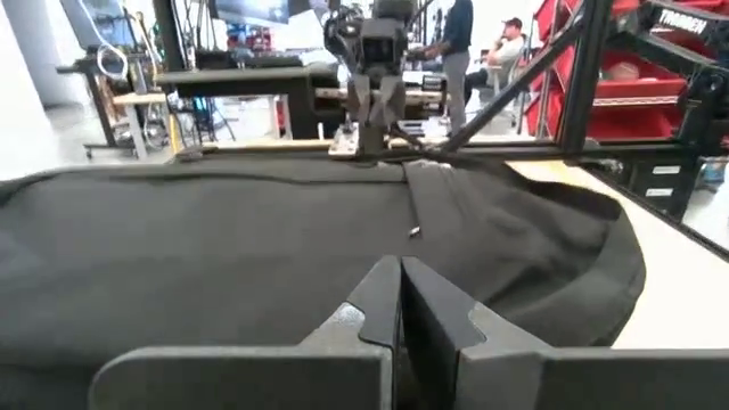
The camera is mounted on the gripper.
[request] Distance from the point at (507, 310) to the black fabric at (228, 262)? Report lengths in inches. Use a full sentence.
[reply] The vector from the black fabric at (228, 262) to the point at (507, 310) has a length of 5.3 in.
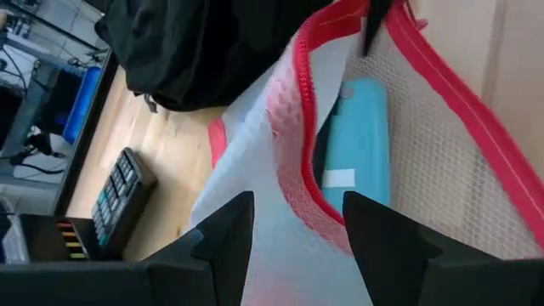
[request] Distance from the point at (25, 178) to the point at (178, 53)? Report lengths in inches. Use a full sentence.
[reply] The vector from the point at (178, 53) to the point at (25, 178) has a length of 114.8 in.
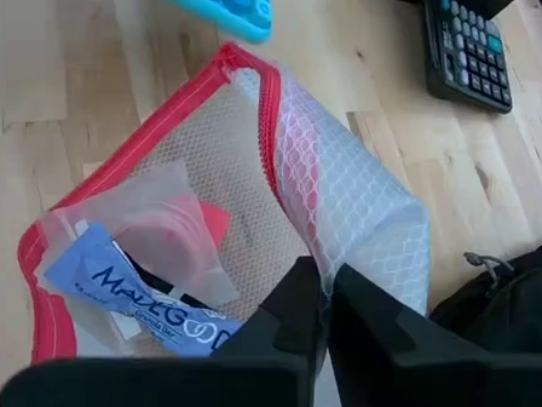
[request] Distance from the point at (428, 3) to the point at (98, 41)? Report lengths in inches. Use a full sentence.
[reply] The vector from the point at (98, 41) to the point at (428, 3) has a length of 12.5 in.
